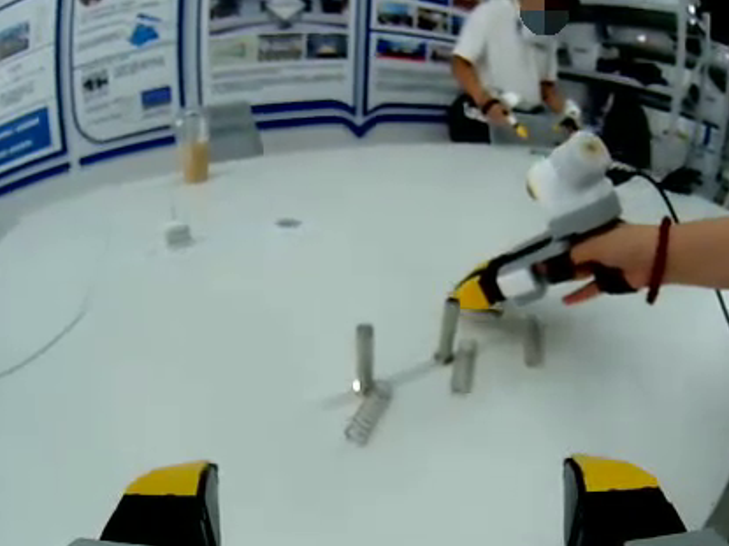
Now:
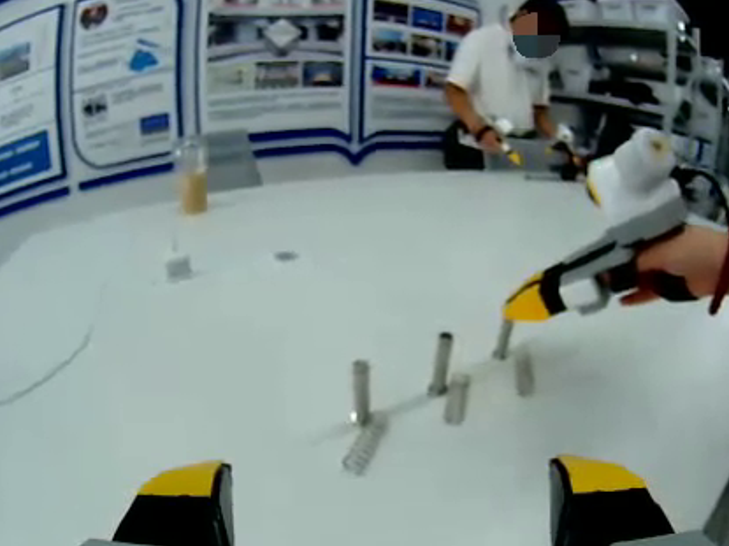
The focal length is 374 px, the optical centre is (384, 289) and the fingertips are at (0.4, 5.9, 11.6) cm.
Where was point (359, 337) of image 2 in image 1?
[361, 303]
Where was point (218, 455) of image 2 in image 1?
[207, 450]
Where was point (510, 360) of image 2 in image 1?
[518, 330]
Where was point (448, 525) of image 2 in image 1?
[454, 501]
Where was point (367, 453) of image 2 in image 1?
[370, 423]
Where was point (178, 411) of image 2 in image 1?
[174, 383]
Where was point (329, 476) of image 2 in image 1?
[330, 447]
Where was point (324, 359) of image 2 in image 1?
[325, 325]
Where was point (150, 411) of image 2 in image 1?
[145, 384]
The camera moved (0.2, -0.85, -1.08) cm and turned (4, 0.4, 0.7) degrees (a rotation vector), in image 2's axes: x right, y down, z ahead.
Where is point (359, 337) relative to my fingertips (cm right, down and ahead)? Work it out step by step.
Match in image 1: (361, 303)
Lens distortion: small
Corrected for the turn = (361, 303) rotated by (-4, -0.4, -0.7) degrees = (359, 330)
Parallax in y = 330 - 337 = -7 px, too small to triangulate
Estimated depth: about 38.3 cm
Right of the camera = (x - centre x) * depth / focal length = (359 - 384) * 38.3 / 374 = -2.6 cm
Down from the camera = (y - centre y) * depth / focal length = (337 - 289) * 38.3 / 374 = 4.9 cm
Offset = (right, down, depth) - fingertips = (-2.6, 4.9, 38.3) - (0.4, 5.9, 11.6) = (-3.0, -1.0, 26.7) cm
Is that point where the fingertips would close? no
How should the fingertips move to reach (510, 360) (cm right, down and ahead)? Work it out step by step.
Match in image 1: (518, 330)
Lens distortion: small
Corrected for the turn = (518, 330) rotated by (-4, -0.4, -0.7) degrees = (517, 355)
Parallax in x = 517 - 510 = 7 px, too small to triangulate
Estimated depth: about 35.1 cm
Right of the camera: about 12.5 cm
Down from the camera: about 7.1 cm
Offset = (right, down, depth) - fingertips = (12.5, 7.1, 35.1) - (0.4, 5.9, 11.6) = (12.1, 1.2, 23.5) cm
Is that point where the fingertips would close? no
